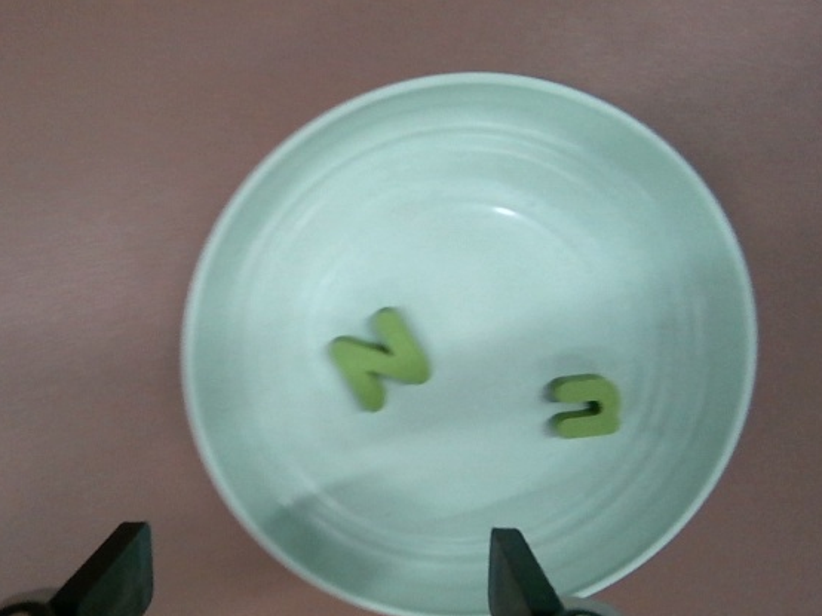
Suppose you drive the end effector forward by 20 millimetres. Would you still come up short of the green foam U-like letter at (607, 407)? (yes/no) yes
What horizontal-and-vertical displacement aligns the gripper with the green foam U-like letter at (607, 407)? right 105 millimetres and up 31 millimetres
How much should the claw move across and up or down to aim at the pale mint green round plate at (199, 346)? left 46 millimetres and up 55 millimetres
